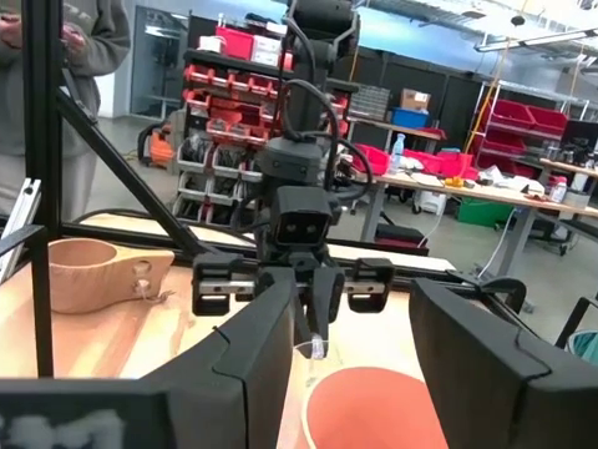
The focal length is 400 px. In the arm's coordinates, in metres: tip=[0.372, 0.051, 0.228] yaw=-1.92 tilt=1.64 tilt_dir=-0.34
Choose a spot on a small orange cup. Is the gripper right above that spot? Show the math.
Small orange cup: pixel (373, 405)
Where the gripper would land: below the picture
Gap right in the picture ~ 0.033 m
Gap up in the picture ~ 0.061 m
Picture right, in the arm's axes = (cos(yaw), sin(yaw)) = (cos(-1.92), sin(-1.92)) = (-0.342, -0.940)
Picture up, in the arm's axes = (-sin(yaw), cos(yaw)) = (0.940, -0.342)
Move = gap right * picture right + gap up * picture up = 0.033 * (-0.342, -0.940) + 0.061 * (0.940, -0.342) = (0.046, -0.052) m
Target = tip + move = (0.372, 0.051) + (0.046, -0.052) = (0.418, -0.001) m
Length of the move = sqrt(0.046**2 + (-0.052)**2) = 0.069 m
Lined up (within 0.02 m)? 0.069 >= 0.02, so no
